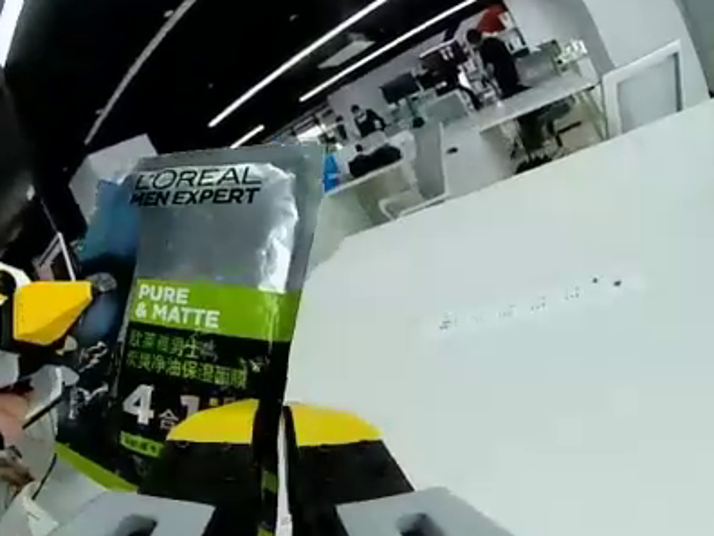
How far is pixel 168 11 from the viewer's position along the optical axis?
2334mm

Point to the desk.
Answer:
[606,378]

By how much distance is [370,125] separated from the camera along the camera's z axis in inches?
219.15

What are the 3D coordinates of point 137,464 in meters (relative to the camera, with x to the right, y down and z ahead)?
(-0.087, 0.087, 0.127)

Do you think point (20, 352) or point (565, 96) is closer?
point (20, 352)

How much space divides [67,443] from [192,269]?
0.12m

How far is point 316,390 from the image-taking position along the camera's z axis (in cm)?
48.4

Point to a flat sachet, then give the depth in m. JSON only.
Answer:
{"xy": [210, 323], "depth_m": 0.135}

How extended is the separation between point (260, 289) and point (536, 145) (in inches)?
131.90

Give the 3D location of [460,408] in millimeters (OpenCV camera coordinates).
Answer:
(103, 133, 339)

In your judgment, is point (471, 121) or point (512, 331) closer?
point (512, 331)

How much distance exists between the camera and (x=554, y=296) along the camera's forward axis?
41.3 centimetres

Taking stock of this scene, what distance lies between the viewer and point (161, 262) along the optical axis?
0.14 m

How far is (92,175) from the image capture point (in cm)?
379.2

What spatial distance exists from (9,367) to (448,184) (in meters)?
1.92

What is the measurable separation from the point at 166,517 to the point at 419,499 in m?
0.05

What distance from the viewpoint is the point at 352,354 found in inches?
21.00

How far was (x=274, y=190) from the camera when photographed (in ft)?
0.45

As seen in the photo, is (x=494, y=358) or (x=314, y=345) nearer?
(x=494, y=358)
